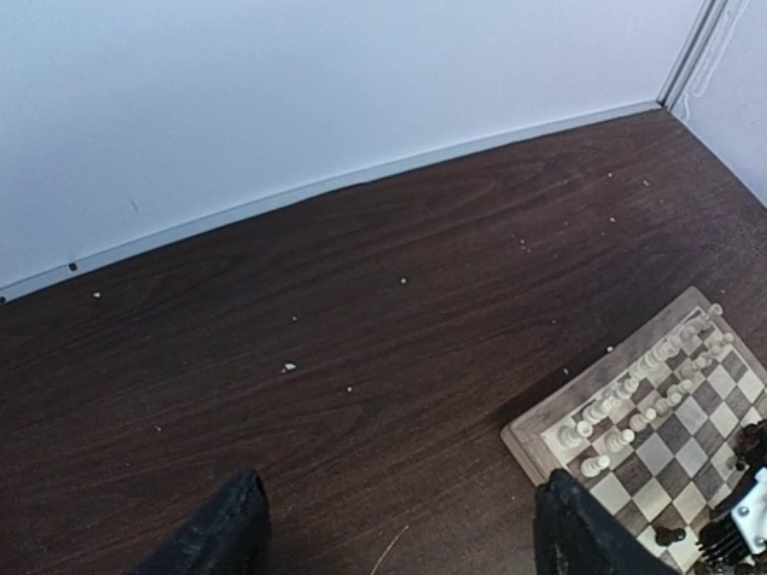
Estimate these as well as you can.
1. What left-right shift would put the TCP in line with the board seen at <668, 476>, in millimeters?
229 millimeters right
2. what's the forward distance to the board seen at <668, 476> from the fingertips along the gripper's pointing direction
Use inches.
6.5 inches
